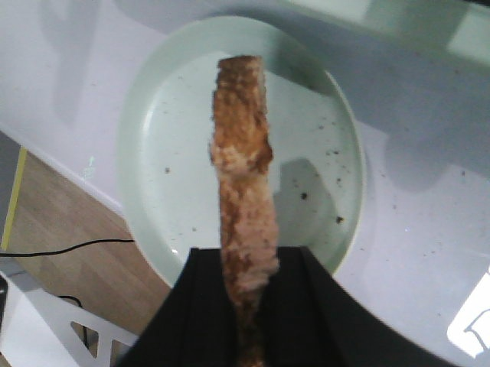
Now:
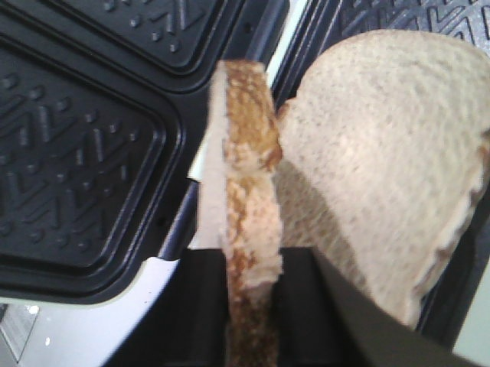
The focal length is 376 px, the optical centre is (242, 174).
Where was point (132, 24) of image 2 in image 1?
out of view
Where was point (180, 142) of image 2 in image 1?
out of view
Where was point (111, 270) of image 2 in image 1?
out of view
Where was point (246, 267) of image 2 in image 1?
moved
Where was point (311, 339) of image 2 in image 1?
on the gripper
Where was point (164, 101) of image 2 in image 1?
out of view
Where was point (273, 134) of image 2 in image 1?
moved
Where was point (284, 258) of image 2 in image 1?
on the gripper
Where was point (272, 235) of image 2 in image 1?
moved
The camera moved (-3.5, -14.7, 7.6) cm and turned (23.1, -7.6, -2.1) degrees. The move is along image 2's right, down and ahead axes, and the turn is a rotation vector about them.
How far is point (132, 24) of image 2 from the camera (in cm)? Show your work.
Match in image 1: out of view, so can't triangulate
Depth by eye ~ 20.0 cm
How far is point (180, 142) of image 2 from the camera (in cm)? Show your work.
Match in image 1: out of view, so can't triangulate
Depth by eye ~ 22.7 cm
